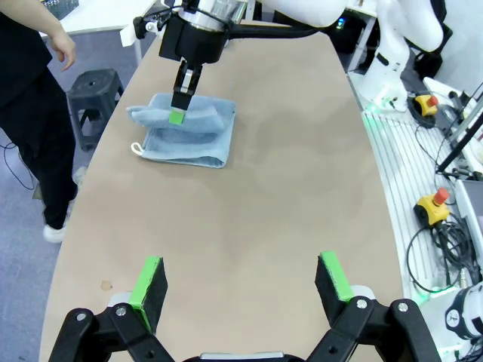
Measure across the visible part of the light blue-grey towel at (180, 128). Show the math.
True size ≈ 18.0 cm
Opposite edges: (138, 123), (231, 134)
Size in pixels = √((231 − 138)² + (134 − 123)²) = 94 px
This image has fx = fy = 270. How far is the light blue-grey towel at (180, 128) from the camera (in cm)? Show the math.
Depth = focal length × true size / size in pixels = 270 × 18.0 / 94 = 51.7 cm
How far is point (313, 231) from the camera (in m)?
0.454
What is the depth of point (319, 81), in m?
0.699
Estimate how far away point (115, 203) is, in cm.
44.3
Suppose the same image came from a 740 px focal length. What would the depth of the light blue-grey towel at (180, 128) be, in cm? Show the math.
Depth = focal length × true size / size in pixels = 740 × 18.0 / 94 = 141.7 cm
